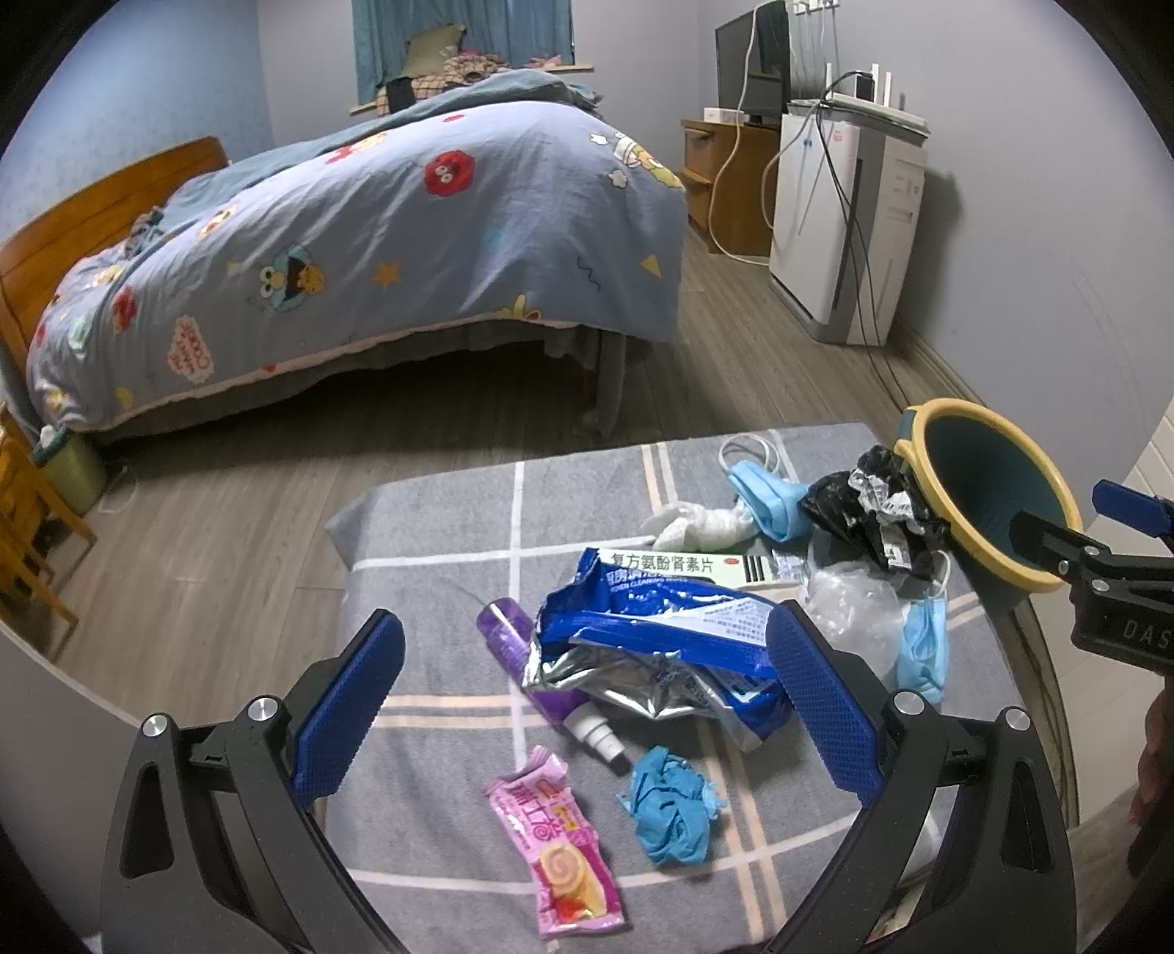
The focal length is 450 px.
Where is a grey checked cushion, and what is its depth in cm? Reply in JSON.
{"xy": [456, 529], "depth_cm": 36.5}
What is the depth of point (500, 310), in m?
0.625
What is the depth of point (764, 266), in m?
1.356
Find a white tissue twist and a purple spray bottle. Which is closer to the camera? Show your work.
White tissue twist: at (698, 523), depth ≈ 31.7 cm
Purple spray bottle: at (505, 630), depth ≈ 27.3 cm
Comparison: 27.3 < 31.7
Closer to the camera: purple spray bottle
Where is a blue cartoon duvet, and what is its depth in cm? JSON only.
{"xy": [382, 243], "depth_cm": 57.2}
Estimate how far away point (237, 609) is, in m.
0.554
